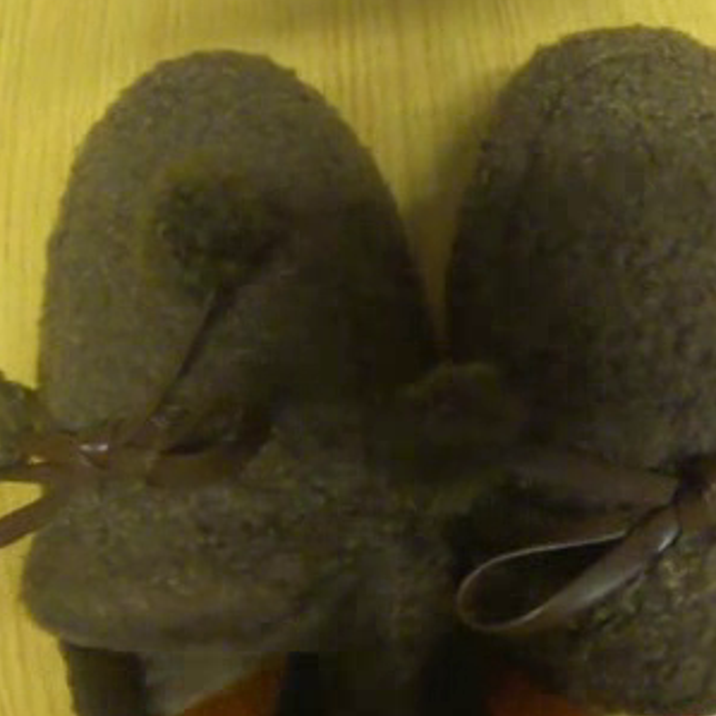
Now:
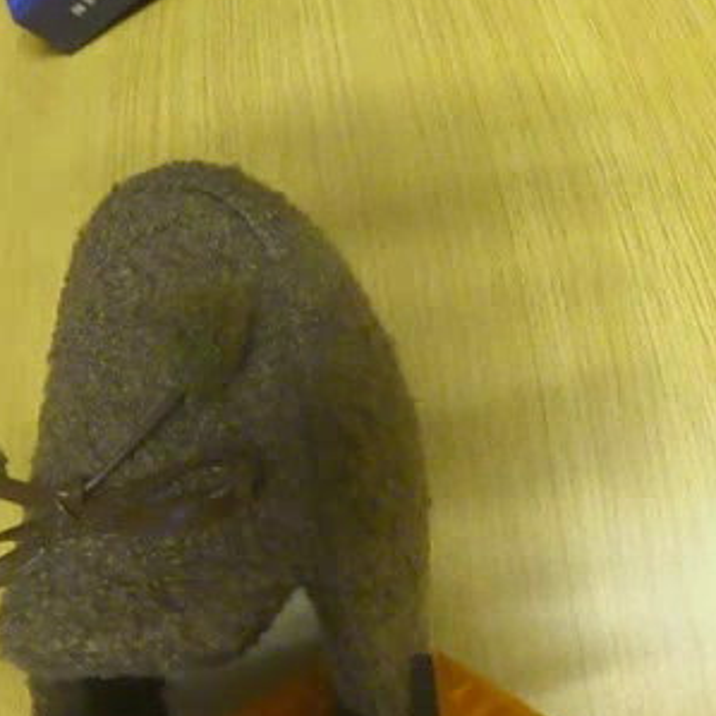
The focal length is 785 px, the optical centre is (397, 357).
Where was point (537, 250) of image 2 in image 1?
out of view
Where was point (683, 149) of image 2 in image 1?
out of view
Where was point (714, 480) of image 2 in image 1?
out of view
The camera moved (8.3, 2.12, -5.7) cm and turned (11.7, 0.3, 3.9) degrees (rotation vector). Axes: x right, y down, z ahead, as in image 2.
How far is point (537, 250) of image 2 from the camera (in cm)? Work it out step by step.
In image 1: out of view, so can't triangulate
Estimated depth ≈ 23.8 cm
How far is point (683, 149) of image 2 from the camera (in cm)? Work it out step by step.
In image 1: out of view, so can't triangulate
Estimated depth ≈ 23.8 cm
